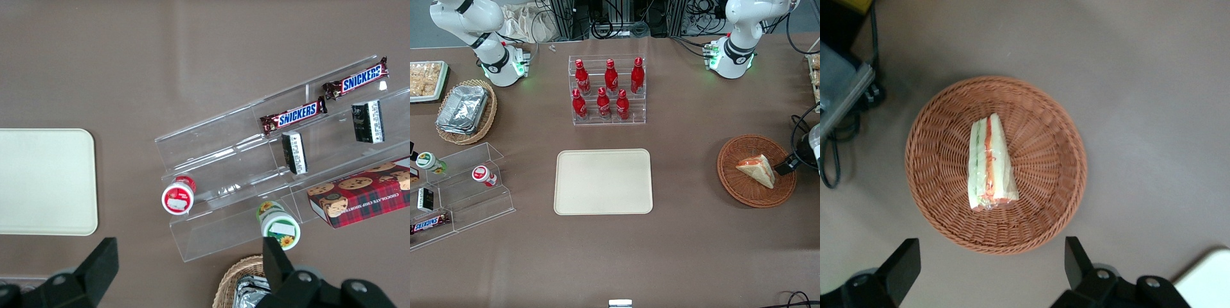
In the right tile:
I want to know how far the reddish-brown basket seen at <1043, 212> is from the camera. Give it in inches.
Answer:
Estimated at 17.3 inches.
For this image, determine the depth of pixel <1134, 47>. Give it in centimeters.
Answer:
38.7 centimeters from the camera.
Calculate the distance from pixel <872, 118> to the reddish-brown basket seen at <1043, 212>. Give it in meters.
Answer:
It's about 0.352 meters.
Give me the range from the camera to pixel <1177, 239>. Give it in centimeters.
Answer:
It's about 44.7 centimeters away.
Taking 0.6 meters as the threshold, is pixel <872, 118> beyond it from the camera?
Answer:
No
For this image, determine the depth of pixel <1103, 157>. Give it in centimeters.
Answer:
Pixel <1103, 157> sits about 42.7 centimeters away.
